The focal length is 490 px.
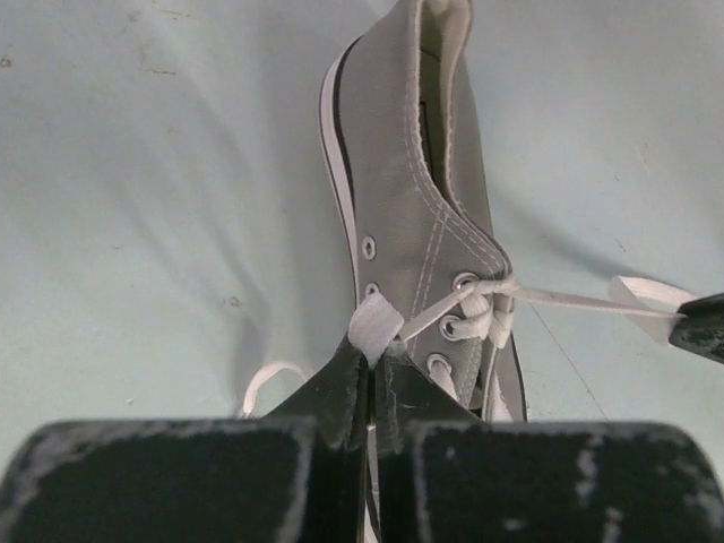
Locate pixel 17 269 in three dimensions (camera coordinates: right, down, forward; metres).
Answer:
(-0.139, -0.001, 0.200)

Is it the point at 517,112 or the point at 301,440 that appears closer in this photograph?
the point at 301,440

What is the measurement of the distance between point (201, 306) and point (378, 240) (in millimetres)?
89

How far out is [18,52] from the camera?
20.5cm

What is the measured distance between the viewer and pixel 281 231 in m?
0.225

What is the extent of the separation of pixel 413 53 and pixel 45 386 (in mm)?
191

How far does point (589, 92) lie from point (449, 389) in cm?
20.3

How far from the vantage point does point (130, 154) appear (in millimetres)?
213

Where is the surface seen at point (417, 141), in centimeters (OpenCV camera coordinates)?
(1.9, -4.3, 16.1)

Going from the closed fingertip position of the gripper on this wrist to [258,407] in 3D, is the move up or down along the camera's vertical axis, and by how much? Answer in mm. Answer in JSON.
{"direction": "down", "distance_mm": 43}

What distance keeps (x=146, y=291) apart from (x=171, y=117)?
0.077 m

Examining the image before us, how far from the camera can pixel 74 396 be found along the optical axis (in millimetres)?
202

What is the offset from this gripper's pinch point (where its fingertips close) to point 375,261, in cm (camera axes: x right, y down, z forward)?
(0.1, -2.2, 2.9)

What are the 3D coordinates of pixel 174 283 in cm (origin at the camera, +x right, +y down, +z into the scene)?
(-8.1, 0.5, 21.3)

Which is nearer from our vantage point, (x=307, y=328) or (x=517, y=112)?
(x=307, y=328)

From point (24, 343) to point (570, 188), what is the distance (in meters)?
0.269

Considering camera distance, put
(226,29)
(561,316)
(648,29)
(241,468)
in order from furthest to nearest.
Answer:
(648,29) → (561,316) → (226,29) → (241,468)

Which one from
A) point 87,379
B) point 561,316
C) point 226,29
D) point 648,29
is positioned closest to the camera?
point 87,379

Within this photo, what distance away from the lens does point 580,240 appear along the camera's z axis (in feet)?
0.861

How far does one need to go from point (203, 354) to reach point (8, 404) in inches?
2.95

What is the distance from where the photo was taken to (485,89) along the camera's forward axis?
255 mm

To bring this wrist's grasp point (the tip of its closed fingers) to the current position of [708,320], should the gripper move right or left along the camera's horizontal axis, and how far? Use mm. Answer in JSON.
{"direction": "right", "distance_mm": 108}

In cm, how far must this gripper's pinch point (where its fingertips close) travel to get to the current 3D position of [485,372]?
4.6

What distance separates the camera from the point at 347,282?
0.231 meters

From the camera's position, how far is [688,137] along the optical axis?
0.285 metres

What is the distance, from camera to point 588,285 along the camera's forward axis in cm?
26.2
